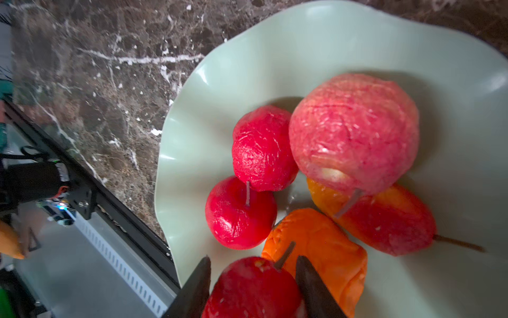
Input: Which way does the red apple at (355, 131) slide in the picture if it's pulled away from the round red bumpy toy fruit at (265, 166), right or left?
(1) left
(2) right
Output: (2) right
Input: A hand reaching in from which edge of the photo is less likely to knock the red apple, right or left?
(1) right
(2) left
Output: (2) left
